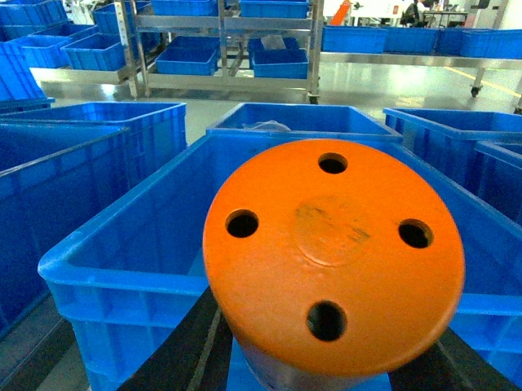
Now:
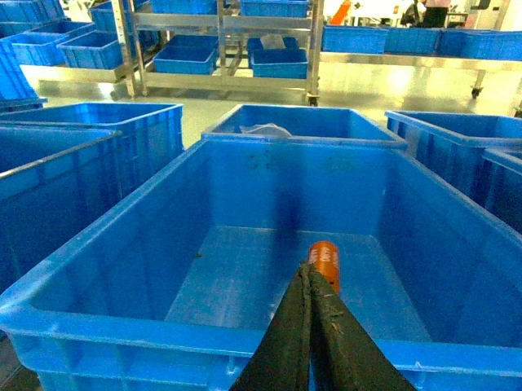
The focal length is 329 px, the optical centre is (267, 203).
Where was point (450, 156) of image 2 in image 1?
[444, 149]
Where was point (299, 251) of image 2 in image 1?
hidden
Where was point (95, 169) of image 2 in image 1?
[106, 162]
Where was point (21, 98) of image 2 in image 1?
[30, 99]
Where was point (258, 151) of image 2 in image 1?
[260, 144]
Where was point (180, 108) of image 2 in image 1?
[184, 107]
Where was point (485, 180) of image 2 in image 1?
[477, 171]
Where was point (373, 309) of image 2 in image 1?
hidden
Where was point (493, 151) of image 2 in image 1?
[484, 143]
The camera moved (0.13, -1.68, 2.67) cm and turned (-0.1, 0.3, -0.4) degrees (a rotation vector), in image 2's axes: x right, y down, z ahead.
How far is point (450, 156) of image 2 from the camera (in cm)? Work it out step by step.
Same point in image 1: (444, 149)
Lens distortion: small
Corrected for the turn = (444, 149) rotated by (0.1, -0.3, 0.4) degrees = (442, 150)
Disparity in x = 442 - 450 = -8 px, too small to triangulate
Depth by eye ≈ 58.3 cm
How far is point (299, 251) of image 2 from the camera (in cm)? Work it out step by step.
Same point in image 1: hidden, so can't triangulate
Depth by eye ≈ 51.8 cm
